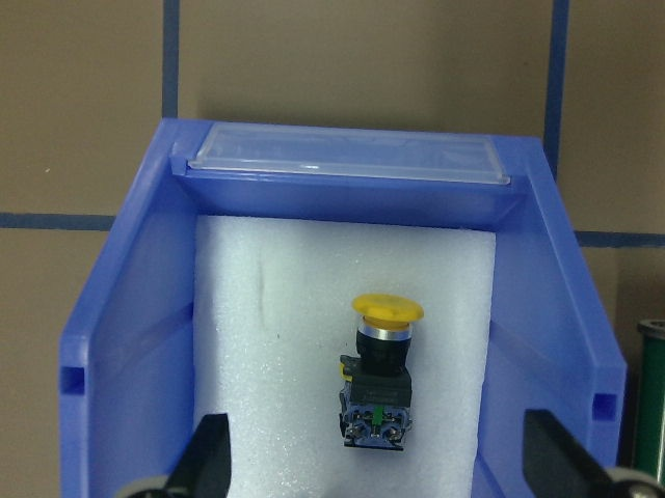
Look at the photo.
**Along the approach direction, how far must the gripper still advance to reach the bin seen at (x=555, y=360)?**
40 millimeters

